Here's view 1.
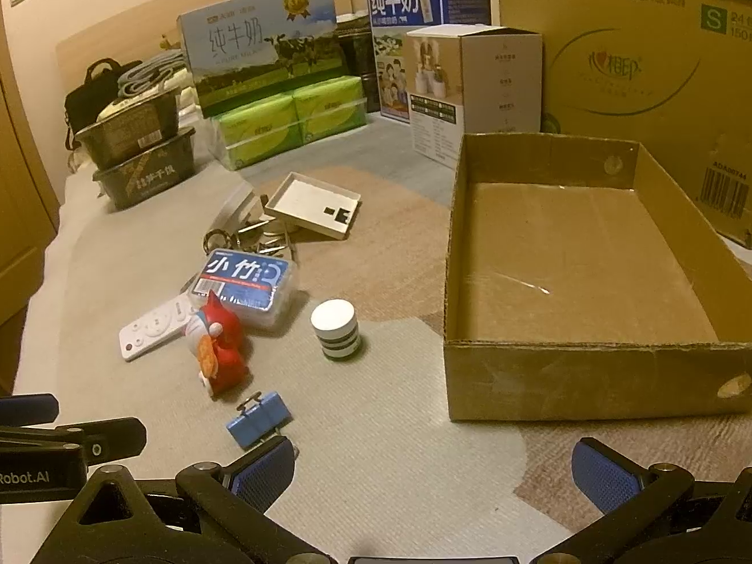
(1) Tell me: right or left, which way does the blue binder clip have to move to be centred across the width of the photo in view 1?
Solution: right
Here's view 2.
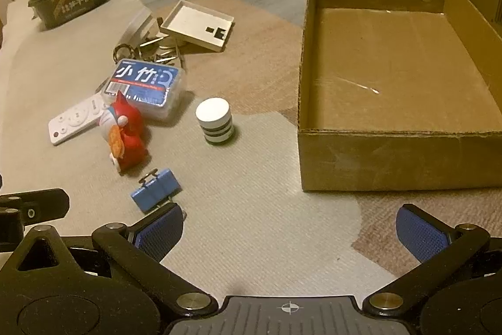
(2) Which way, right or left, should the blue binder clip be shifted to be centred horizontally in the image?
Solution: right
